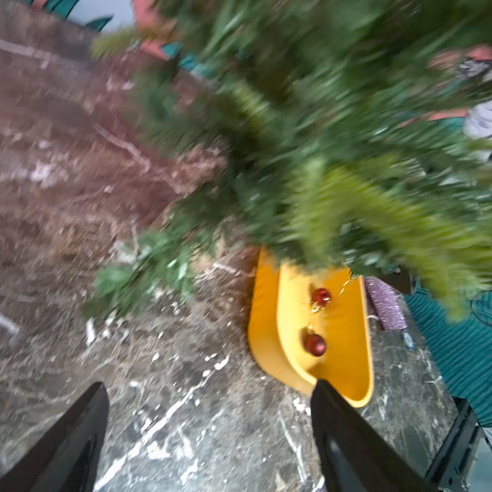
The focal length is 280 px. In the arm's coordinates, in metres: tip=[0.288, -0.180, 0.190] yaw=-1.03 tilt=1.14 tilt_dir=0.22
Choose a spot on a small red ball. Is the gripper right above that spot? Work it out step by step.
Small red ball: pixel (315, 344)
Spot straight below the gripper: (82, 414)
Gap right in the image ≈ 0.275 m
Gap up in the image ≈ 0.080 m
Image right, in the arm's axes = (cos(yaw), sin(yaw)) = (cos(-1.03), sin(-1.03)) = (0.515, -0.857)
Image up, in the arm's axes = (-sin(yaw), cos(yaw)) = (0.857, 0.515)
Move = gap right × image right + gap up × image up = 0.275 × (0.515, -0.857) + 0.080 × (0.857, 0.515) = (0.210, -0.194) m
Goal = tip + move = (0.288, -0.180) + (0.210, -0.194) = (0.498, -0.374) m
Length of the move = √(0.210² + (-0.194)²) = 0.286 m
Lined up (within 0.02 m)? 0.286 ≥ 0.02, so no
